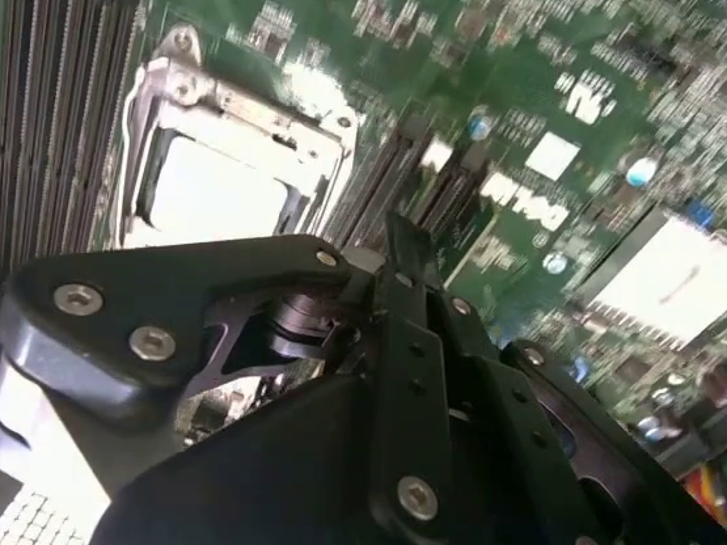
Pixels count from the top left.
From the camera's viewpoint, the closer of point (x=536, y=392) and point (x=39, y=174) is point (x=536, y=392).
From the viewpoint of this photo, point (x=92, y=501) is 2.6 inches away.
The distance separating point (x=510, y=129) and point (x=511, y=544) is roughly 5.2 inches.
Going straight from point (x=536, y=392) to point (x=92, y=501) covers 3.5 inches.
The real-world distance between point (x=50, y=157) and point (x=4, y=461) is approximately 5.6 inches.
